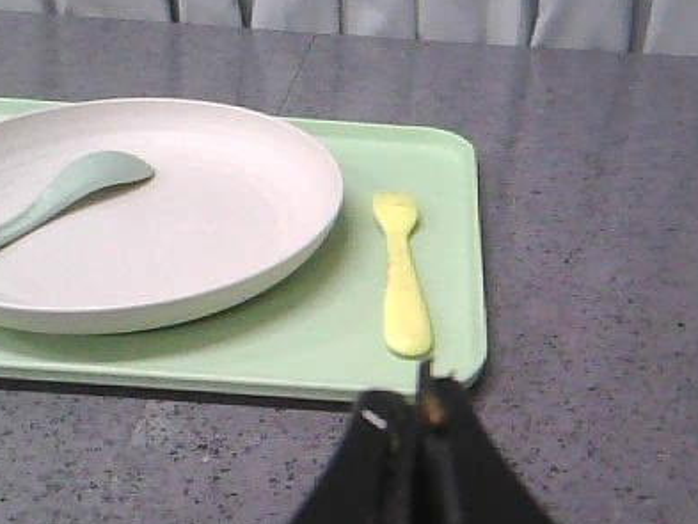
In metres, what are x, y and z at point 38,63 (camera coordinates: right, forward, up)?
(-0.244, 0.699, 0.157)

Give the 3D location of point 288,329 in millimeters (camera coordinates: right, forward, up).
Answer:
(-28, 409, -31)

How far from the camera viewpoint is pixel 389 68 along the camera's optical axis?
714 millimetres

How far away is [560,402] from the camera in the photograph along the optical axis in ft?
1.219

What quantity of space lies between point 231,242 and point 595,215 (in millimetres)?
213

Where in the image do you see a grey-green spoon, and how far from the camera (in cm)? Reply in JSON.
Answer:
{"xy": [93, 176], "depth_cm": 50.0}

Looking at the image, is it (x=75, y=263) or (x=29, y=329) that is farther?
(x=75, y=263)

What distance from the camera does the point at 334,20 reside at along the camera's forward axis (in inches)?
31.23

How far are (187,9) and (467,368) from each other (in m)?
0.542

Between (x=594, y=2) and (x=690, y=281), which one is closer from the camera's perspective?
(x=690, y=281)

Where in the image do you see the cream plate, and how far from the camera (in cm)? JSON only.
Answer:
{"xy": [114, 208], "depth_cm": 49.5}

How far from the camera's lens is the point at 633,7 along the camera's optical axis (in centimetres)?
75.8

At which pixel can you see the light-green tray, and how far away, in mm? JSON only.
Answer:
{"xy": [277, 331], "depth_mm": 408}

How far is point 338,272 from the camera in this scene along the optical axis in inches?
17.72

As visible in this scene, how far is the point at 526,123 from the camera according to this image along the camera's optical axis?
624 mm

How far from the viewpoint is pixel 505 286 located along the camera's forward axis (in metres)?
0.446

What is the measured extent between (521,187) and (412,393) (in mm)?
217

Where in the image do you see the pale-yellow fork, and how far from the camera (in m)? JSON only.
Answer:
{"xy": [402, 274], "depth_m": 0.443}

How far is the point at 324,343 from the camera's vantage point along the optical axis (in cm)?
40.1

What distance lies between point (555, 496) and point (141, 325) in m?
0.183

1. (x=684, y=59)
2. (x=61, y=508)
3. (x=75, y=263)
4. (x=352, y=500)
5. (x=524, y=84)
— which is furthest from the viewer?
(x=684, y=59)
